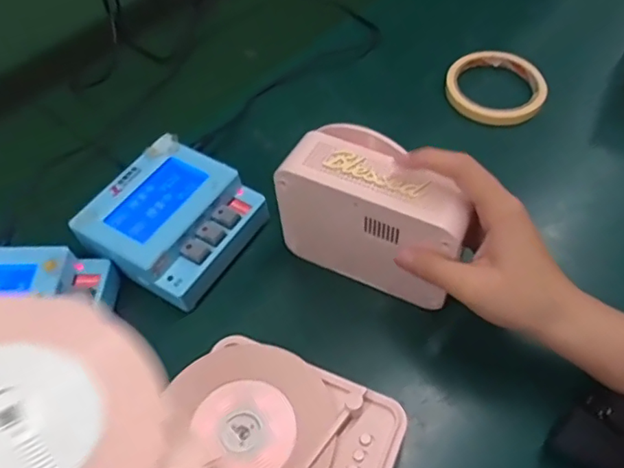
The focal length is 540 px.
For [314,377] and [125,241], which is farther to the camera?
[125,241]

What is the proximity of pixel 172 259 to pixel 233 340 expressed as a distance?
0.085m

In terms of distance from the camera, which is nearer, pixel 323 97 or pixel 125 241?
pixel 125 241

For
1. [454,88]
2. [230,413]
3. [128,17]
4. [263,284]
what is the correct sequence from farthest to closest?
1. [128,17]
2. [454,88]
3. [263,284]
4. [230,413]

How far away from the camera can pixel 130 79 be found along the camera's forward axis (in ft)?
1.885

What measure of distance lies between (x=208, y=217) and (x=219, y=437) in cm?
16.3

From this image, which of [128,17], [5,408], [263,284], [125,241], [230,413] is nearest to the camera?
[5,408]

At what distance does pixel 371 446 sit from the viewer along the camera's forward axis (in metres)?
0.297

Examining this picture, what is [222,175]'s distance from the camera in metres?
0.415

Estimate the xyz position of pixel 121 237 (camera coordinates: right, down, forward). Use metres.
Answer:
(-0.131, 0.002, 0.390)

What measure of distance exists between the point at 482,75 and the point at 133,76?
0.356 meters

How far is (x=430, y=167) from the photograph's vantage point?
1.047 feet

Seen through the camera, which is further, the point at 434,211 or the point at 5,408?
the point at 434,211

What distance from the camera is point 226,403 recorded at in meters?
0.309

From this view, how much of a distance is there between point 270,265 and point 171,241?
78 mm

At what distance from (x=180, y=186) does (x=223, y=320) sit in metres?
0.105

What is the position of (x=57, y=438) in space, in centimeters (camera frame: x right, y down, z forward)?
(-8.9, 7.2, 19.9)

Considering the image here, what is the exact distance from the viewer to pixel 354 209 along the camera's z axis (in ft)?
1.113

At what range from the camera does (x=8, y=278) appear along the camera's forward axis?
0.379 meters

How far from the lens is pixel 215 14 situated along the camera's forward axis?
0.615 meters

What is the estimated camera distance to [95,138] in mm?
529

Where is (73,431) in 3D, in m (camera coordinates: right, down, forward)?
(-0.085, 0.071, 0.203)

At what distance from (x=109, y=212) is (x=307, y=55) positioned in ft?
0.866
